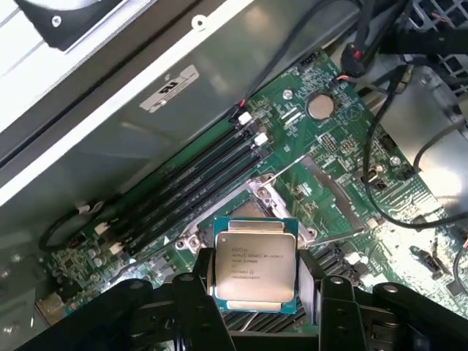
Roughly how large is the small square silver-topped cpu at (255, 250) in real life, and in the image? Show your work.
Physical span: about 3.8 cm
Opposite edges: (254, 301), (256, 221)
Span in the image = sqrt((256 - 254)^2 + (301 - 221)^2) = 80 px
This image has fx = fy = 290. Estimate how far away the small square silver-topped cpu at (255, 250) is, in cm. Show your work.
Depth = focal length * physical span / span in the image = 290 * 3.8 / 80 = 13.8 cm
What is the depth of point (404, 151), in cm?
24.4
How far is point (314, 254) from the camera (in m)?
0.239
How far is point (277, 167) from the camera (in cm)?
24.1
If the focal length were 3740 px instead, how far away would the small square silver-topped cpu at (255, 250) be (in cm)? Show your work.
Depth = focal length * physical span / span in the image = 3740 * 3.8 / 80 = 177.7 cm
